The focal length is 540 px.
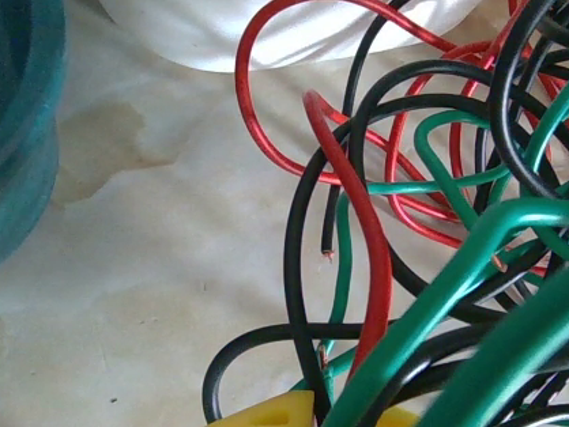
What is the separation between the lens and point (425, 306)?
61 millimetres

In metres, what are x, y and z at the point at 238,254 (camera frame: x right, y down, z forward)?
(-0.013, 0.013, 0.163)

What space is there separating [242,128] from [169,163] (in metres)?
0.027

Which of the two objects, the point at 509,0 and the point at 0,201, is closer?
the point at 0,201

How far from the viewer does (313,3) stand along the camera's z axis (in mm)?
154

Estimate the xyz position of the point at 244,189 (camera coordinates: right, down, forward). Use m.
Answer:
(-0.012, -0.007, 0.171)

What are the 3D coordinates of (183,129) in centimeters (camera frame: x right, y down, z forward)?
(-3.2, -2.6, 17.3)

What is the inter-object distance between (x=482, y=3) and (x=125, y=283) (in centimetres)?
17.9

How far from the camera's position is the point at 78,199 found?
0.521 feet

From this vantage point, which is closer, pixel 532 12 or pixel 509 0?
pixel 532 12

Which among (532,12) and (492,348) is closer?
(492,348)

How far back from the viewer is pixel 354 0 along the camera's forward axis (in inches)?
5.71

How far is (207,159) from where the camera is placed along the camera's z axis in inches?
6.75

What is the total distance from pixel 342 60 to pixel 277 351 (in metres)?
0.106

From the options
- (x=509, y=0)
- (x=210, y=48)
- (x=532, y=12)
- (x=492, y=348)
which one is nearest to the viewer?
(x=492, y=348)

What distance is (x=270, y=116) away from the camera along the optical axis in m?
0.181

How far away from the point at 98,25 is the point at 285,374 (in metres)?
0.126

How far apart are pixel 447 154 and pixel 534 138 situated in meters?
0.068

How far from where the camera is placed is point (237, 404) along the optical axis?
14.9 centimetres

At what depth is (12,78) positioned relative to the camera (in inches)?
6.43

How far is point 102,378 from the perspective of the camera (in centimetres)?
14.5

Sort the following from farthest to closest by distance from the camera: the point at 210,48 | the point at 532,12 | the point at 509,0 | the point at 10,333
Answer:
the point at 509,0, the point at 210,48, the point at 10,333, the point at 532,12

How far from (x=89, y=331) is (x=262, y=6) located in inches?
3.90
